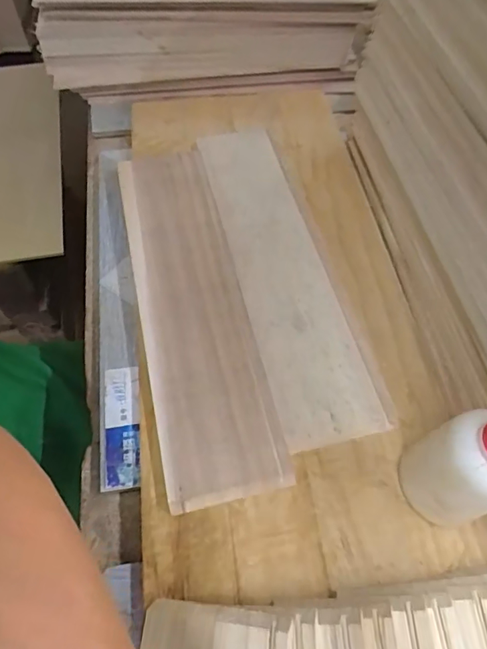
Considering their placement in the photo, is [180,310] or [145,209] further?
[145,209]

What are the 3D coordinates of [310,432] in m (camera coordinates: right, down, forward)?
(0.053, 0.086, 0.360)

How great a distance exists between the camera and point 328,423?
1.187ft

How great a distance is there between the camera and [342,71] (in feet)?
2.01

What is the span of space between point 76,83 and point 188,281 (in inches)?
13.09

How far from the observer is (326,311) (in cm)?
40.8

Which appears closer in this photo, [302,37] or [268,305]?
[268,305]

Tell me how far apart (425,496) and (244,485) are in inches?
4.93

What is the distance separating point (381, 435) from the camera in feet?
1.18

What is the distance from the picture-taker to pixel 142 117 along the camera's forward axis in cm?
59.5

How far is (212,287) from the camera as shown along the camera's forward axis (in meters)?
0.43

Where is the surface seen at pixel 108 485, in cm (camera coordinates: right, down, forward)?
(-10.4, 12.4, 34.7)

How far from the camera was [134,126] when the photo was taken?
0.58 m

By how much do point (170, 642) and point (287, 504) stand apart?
0.12 metres

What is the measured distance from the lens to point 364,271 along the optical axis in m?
0.46

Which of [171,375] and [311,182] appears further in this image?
[311,182]

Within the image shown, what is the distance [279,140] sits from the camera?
1.774 feet

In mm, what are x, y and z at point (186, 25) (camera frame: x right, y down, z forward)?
(-67, -348, 525)

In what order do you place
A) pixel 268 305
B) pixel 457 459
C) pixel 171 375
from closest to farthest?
pixel 457 459 → pixel 171 375 → pixel 268 305

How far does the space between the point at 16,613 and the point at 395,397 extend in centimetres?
30.0

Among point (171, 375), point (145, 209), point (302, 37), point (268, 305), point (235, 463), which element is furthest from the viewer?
point (302, 37)

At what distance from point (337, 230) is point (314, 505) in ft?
0.90

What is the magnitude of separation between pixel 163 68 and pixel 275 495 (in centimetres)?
53.2
